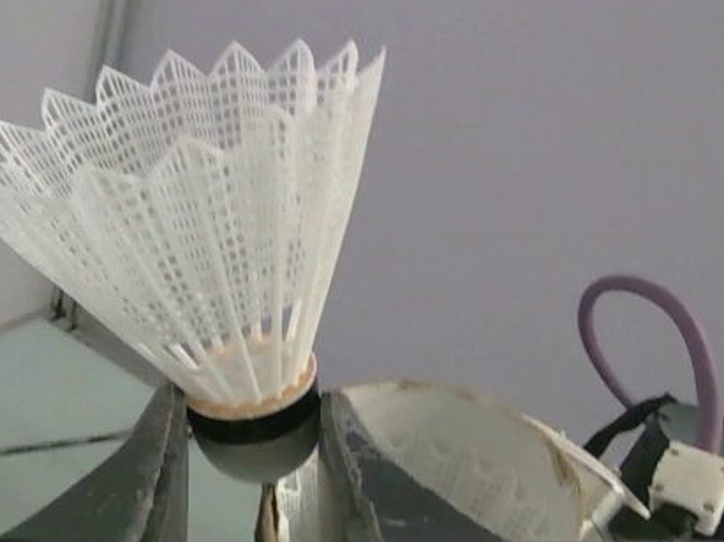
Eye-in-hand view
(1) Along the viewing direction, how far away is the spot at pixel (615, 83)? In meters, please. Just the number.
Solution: 0.691
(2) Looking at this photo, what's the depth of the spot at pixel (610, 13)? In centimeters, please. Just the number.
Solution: 68.0
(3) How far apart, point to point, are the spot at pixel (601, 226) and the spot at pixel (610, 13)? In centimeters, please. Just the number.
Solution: 18.3
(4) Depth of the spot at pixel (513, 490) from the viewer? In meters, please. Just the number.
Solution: 0.174
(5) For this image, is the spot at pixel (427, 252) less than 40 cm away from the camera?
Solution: no
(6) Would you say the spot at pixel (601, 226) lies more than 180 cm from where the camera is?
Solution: no
